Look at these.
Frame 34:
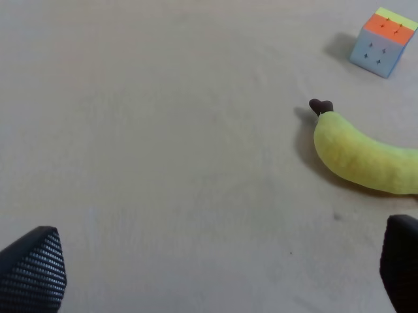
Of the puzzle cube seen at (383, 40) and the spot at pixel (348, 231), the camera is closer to the spot at pixel (348, 231).
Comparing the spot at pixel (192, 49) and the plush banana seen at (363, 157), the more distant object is the spot at pixel (192, 49).
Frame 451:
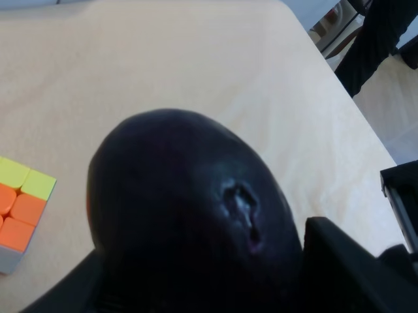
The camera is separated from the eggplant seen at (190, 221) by 8.0 cm.
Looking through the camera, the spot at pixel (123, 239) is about 8.2 cm away.
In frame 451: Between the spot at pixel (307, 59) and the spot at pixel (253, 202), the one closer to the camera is the spot at pixel (253, 202).
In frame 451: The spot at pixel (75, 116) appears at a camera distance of 37.1 cm.
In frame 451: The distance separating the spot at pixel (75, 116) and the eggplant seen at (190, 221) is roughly 31.9 cm.
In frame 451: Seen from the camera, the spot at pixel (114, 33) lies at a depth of 44.7 cm.
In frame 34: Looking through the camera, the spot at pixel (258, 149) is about 45.2 cm away.
